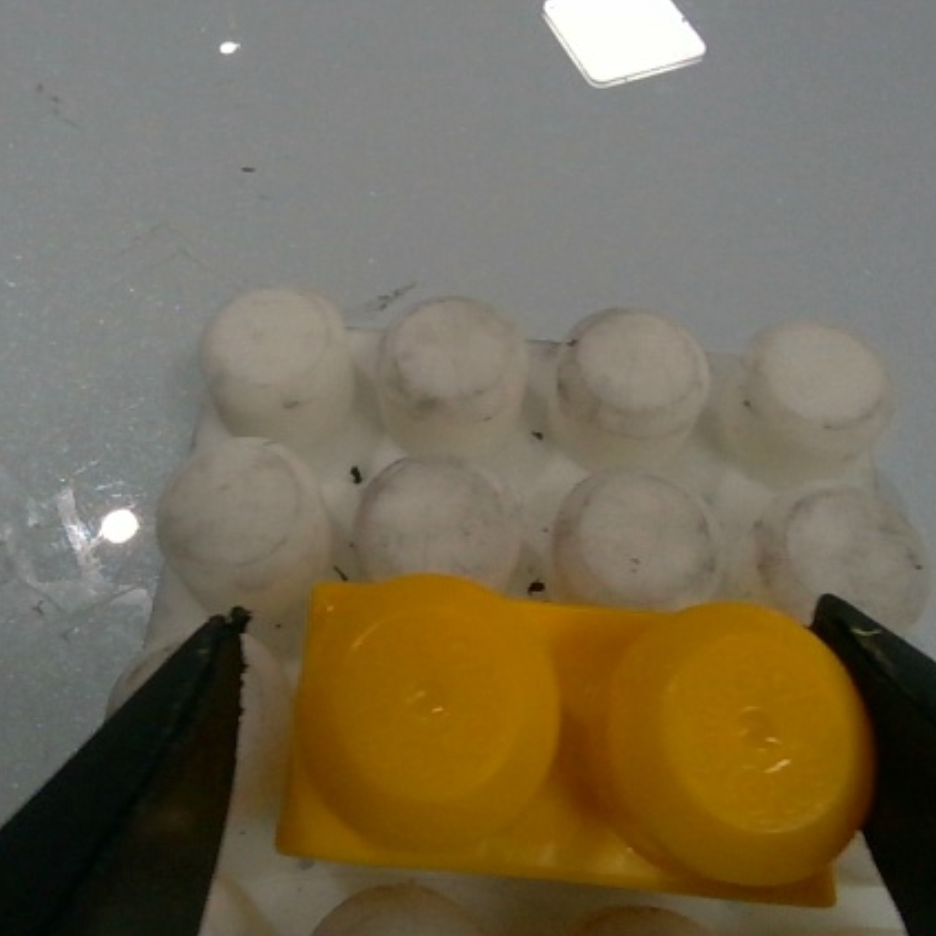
(1) How far is the yellow block seen at x=575, y=736 from where the fingertips are (millimetres)?
Solution: 17
